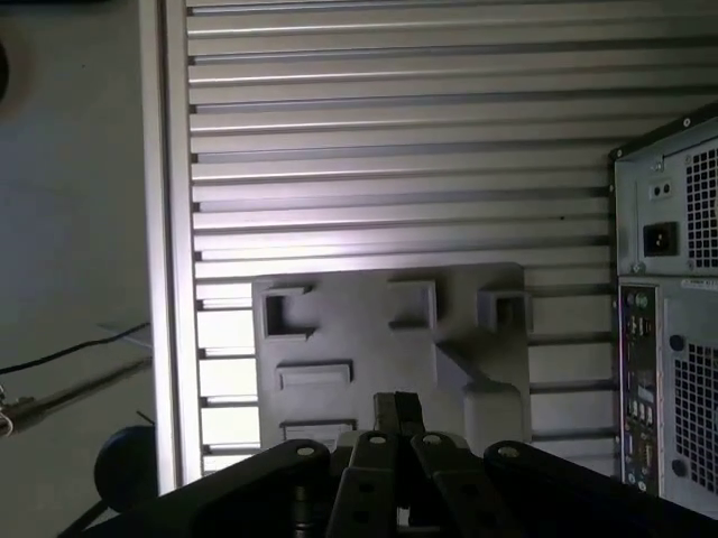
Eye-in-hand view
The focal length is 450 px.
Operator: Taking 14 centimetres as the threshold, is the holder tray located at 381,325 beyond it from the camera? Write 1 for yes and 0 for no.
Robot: 1
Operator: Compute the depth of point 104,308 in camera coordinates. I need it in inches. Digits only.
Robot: 46.6
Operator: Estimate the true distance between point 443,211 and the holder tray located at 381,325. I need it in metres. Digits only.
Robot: 0.104
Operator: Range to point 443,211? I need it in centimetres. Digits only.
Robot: 35.7
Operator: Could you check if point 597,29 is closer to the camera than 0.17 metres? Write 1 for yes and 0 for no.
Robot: 0
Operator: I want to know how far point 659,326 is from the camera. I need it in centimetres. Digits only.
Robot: 30.0
